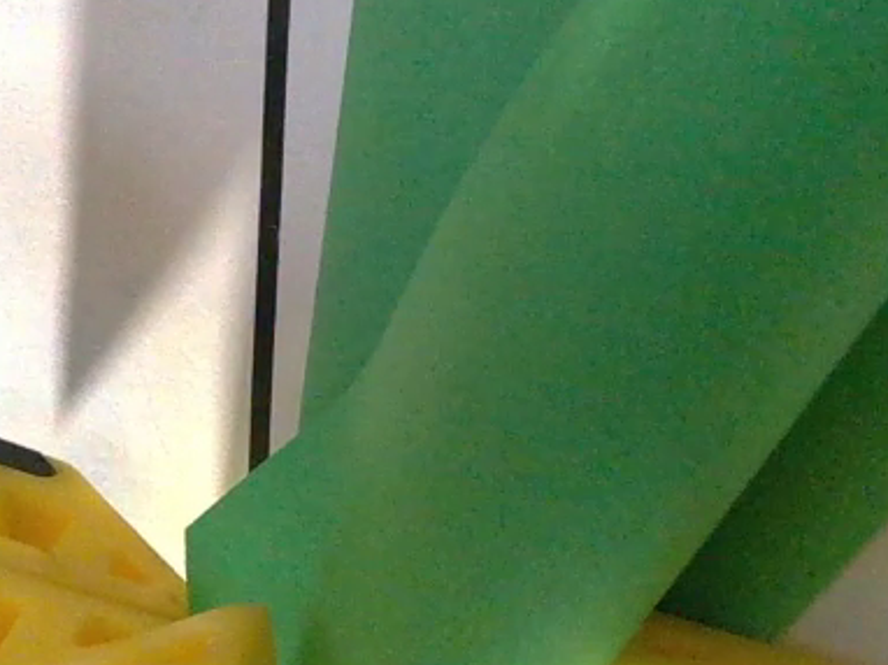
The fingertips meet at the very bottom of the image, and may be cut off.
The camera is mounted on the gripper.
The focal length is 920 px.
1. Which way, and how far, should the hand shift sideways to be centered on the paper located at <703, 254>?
right 0.02m
